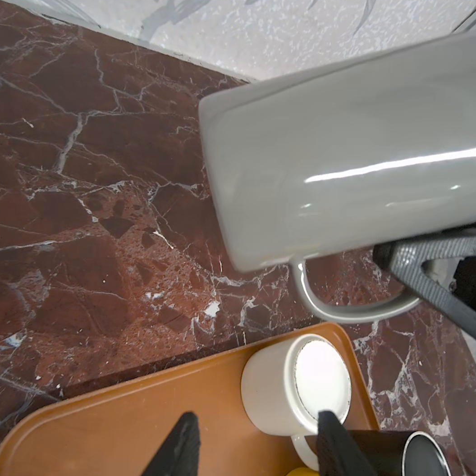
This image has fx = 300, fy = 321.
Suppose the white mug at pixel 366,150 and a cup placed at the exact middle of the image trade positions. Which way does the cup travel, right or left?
right
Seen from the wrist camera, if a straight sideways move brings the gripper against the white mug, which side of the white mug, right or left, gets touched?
left
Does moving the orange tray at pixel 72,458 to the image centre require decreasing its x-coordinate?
no
